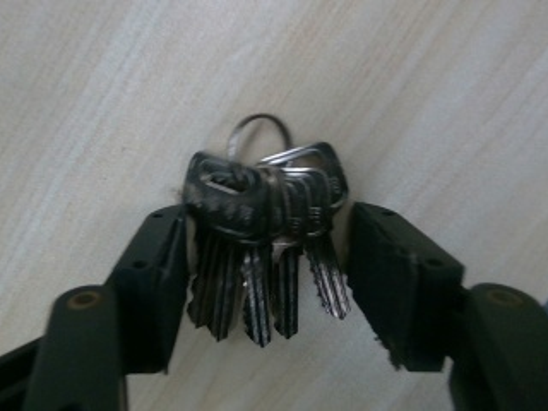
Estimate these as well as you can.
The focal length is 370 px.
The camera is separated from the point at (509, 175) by 114 millimetres.
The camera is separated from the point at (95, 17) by 95 millimetres.
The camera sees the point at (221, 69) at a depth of 101 millimetres.
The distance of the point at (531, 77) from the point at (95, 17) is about 120 millimetres.
